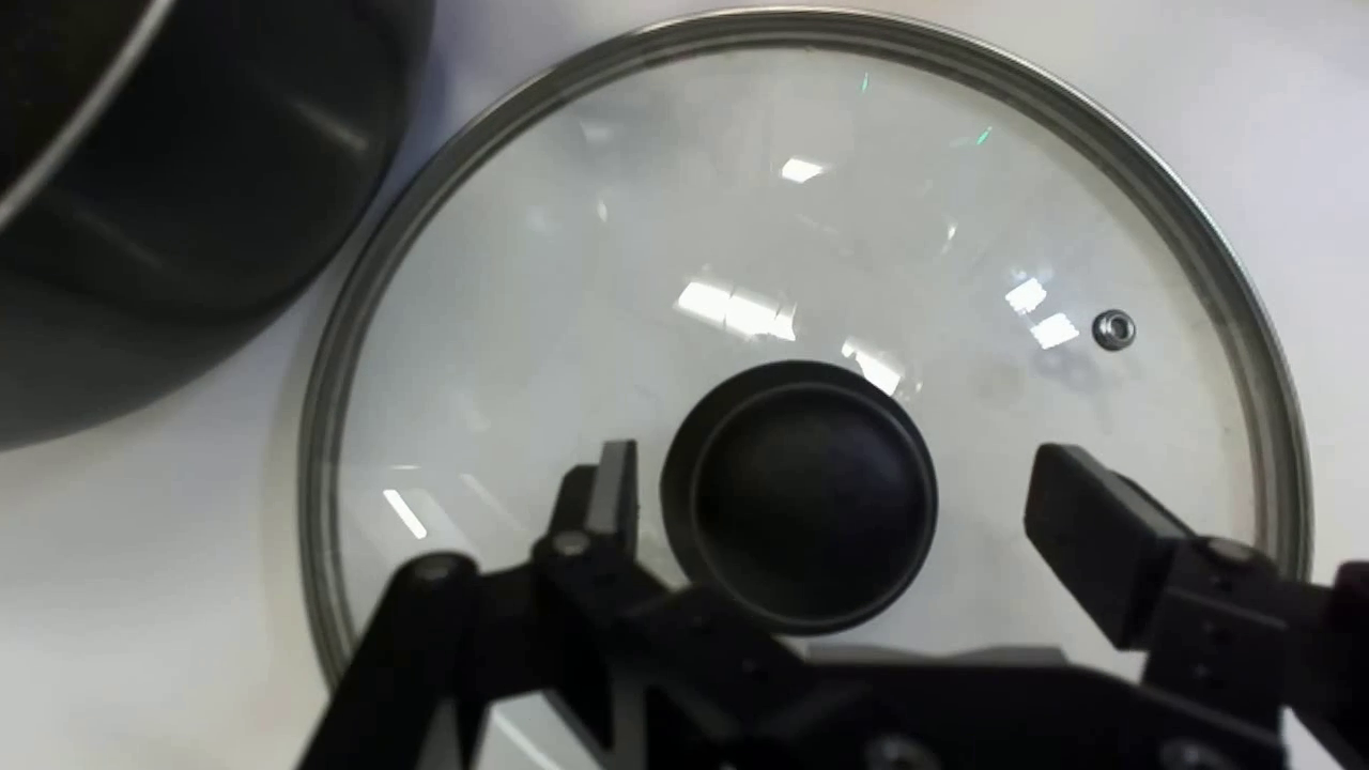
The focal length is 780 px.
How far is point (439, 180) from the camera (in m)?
0.22
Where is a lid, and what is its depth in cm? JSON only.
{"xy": [786, 185], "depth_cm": 21.8}
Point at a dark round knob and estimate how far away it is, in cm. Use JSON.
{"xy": [796, 477], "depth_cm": 16.2}
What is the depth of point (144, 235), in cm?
14.1
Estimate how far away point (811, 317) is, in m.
0.21
